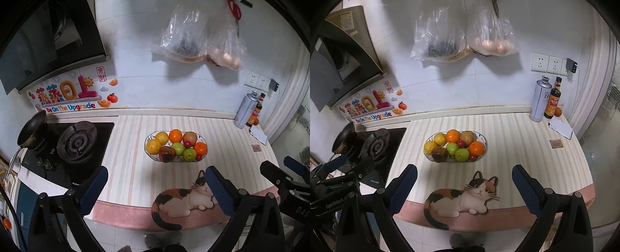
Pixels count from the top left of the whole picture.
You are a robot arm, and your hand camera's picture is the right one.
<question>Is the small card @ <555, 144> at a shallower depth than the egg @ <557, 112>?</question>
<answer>Yes.</answer>
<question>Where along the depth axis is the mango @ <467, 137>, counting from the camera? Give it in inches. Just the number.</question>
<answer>19</answer>
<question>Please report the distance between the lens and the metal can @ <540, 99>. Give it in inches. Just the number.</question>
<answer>18</answer>
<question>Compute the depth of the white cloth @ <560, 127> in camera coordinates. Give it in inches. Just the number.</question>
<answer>19</answer>
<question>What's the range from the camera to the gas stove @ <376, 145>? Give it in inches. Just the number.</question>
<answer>23</answer>
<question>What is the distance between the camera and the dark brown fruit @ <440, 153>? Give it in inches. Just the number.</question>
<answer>17</answer>
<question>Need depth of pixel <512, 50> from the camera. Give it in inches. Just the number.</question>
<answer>12</answer>
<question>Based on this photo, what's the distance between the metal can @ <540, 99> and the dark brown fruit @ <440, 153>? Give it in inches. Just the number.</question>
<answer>20</answer>
